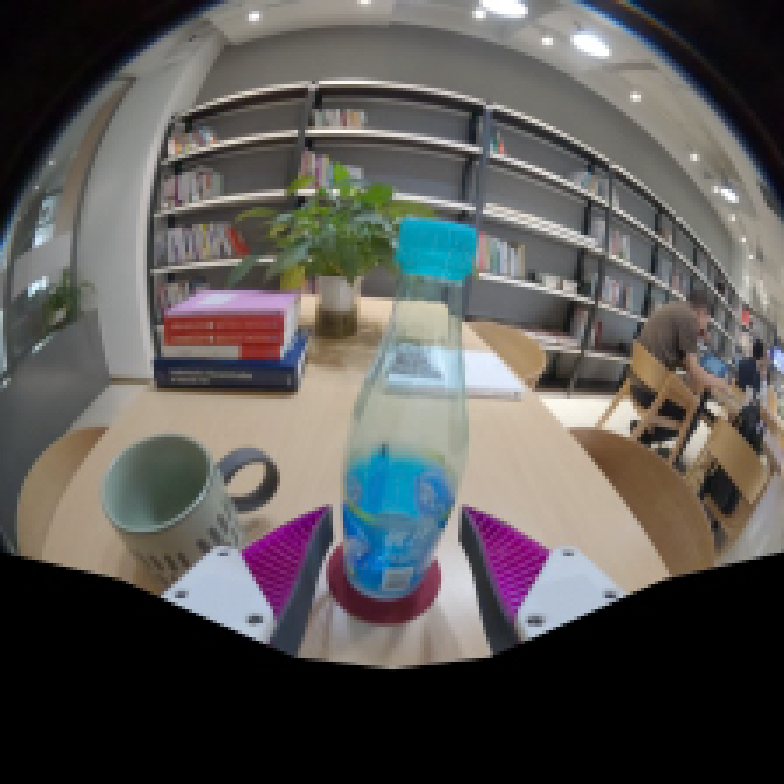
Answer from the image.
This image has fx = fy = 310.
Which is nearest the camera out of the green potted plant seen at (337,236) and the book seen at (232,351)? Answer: the book
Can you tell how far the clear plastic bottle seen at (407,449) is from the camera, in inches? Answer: 4.8 inches
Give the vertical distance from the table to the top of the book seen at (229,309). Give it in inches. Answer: 4.7 inches
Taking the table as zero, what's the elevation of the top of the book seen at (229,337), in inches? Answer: 3.5 inches
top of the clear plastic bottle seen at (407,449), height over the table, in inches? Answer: 8.8 inches
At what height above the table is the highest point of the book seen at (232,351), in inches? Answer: 2.7 inches
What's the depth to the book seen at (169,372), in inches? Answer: 14.9 inches
